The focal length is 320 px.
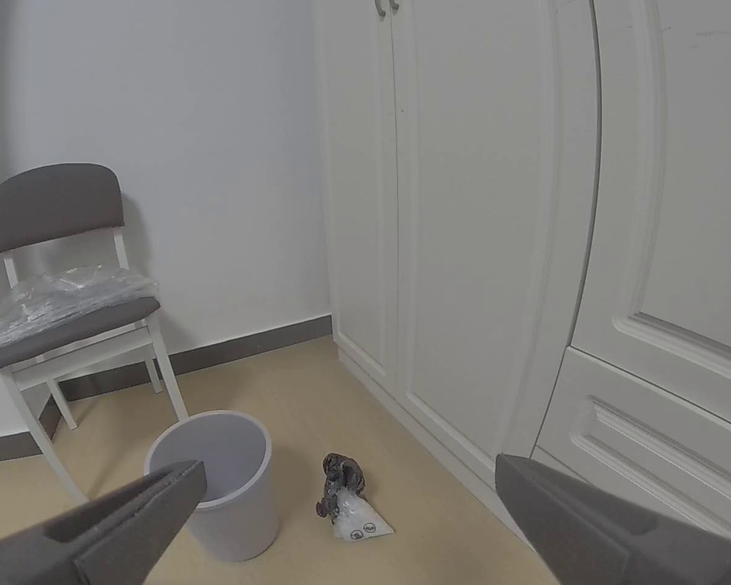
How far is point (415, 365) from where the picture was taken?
72.0cm

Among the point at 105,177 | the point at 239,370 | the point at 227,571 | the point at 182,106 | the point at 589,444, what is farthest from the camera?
the point at 239,370

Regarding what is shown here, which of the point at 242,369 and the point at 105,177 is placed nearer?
the point at 105,177

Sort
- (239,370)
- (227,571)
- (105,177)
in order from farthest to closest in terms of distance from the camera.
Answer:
(239,370)
(105,177)
(227,571)

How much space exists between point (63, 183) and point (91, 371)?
2.200 ft

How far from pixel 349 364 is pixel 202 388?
536 mm

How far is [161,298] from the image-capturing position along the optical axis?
981 mm

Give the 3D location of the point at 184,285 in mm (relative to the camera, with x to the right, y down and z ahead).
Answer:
(-638, -27, 1015)

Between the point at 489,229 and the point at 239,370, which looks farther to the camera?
the point at 239,370

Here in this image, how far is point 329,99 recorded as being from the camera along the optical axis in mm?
809

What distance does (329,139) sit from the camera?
2.828 feet

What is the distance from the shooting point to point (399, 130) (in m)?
0.595

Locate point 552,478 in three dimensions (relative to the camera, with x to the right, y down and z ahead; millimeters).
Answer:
(50, 48, 69)

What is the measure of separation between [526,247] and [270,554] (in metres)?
0.710

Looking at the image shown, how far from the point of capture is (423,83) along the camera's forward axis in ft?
1.664

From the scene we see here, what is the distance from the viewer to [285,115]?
1.027 metres

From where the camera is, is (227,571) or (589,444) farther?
(227,571)

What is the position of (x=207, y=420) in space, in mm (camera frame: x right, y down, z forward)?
(-309, 251, 551)

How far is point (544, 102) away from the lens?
0.337 metres

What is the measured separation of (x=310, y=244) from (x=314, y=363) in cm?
46.6

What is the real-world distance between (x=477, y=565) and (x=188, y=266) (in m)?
1.168

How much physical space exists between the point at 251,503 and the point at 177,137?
104.4cm

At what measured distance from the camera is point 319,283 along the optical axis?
4.268 feet
